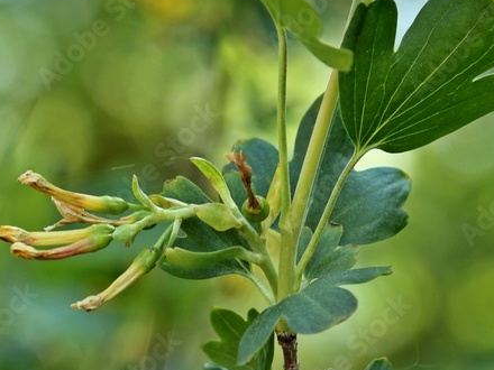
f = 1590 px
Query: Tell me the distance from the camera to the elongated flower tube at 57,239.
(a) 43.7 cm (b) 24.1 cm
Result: (b) 24.1 cm
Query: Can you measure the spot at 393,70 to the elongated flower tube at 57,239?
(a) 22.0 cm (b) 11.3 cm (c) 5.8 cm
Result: (c) 5.8 cm
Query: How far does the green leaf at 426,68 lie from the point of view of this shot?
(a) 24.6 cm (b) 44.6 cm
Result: (a) 24.6 cm
